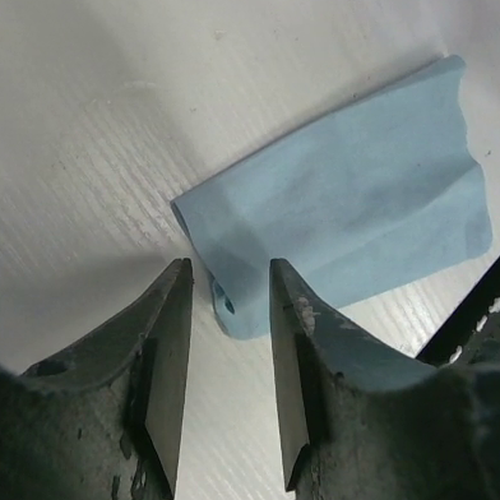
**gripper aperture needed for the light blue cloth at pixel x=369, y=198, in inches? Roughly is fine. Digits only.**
3

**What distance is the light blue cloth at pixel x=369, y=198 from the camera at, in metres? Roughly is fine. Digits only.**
0.19

